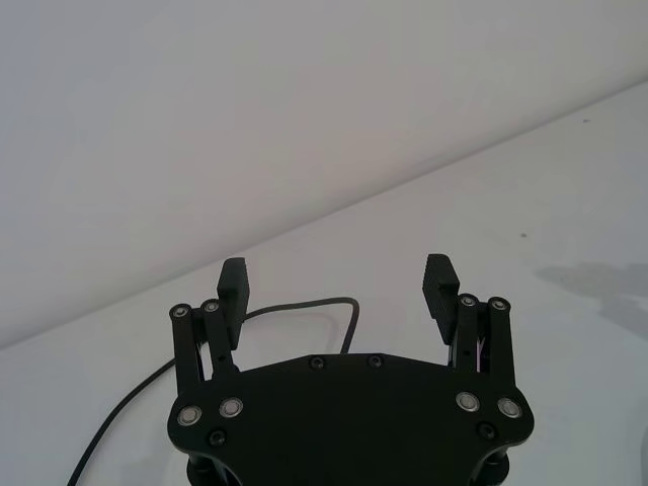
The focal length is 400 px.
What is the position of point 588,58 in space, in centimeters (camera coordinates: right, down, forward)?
(41.6, -29.2, 61.7)

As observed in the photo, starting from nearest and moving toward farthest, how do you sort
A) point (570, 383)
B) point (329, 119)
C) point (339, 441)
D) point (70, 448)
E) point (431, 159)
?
1. point (339, 441)
2. point (570, 383)
3. point (70, 448)
4. point (329, 119)
5. point (431, 159)

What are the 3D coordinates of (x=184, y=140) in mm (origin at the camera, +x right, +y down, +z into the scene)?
(-140, -106, 403)

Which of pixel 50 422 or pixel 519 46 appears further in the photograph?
pixel 519 46

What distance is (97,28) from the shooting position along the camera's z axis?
340 millimetres

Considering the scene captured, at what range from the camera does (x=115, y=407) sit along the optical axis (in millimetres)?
359

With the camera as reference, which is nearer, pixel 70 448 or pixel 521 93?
pixel 70 448

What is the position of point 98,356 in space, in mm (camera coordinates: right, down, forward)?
(-236, 118, 416)

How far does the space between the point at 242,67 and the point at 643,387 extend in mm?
426

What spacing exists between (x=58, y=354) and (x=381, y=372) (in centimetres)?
43.3

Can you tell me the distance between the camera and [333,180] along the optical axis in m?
0.50

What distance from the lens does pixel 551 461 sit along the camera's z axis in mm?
238

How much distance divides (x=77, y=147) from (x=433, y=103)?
42.5 centimetres

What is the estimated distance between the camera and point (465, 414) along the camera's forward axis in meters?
0.10

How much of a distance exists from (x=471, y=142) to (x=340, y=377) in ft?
1.83

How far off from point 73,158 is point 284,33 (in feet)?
0.79

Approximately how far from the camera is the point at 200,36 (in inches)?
14.93

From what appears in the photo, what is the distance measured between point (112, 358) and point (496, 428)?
0.41 m

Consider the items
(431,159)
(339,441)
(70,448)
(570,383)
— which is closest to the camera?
(339,441)

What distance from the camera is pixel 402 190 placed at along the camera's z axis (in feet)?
1.79

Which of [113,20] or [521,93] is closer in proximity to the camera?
[113,20]

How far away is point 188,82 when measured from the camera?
38.7 cm

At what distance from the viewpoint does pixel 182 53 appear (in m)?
0.38
